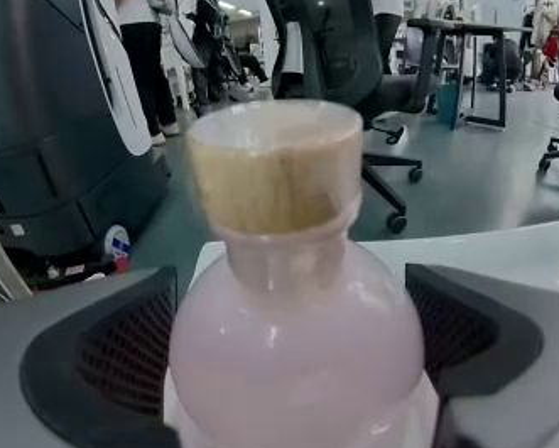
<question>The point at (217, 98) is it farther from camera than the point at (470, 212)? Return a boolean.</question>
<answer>True</answer>
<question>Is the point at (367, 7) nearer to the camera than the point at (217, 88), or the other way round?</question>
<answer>The point at (367, 7)</answer>
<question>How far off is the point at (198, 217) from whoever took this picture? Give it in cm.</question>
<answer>About 103.0 cm</answer>
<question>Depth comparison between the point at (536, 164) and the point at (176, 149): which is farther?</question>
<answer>The point at (176, 149)</answer>
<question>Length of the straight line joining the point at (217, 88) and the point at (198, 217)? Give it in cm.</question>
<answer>About 266.9 cm</answer>
